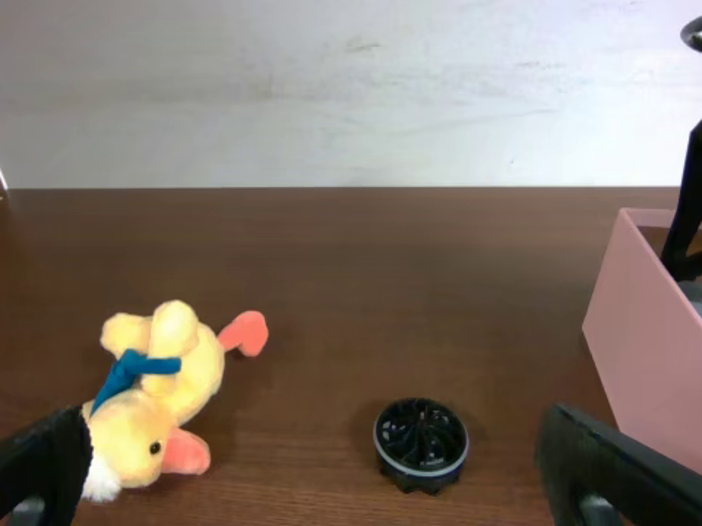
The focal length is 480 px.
larger camera distance point (653, 281) or point (27, 148) = point (27, 148)
point (125, 418) depth (from camera) (m) = 0.238
point (350, 37) depth value (m) = 0.536
d(point (44, 164), point (350, 37)) (m) = 0.458
lens-to-point (44, 164) distance (m) = 0.638
point (421, 380) observed depth (m) = 0.335
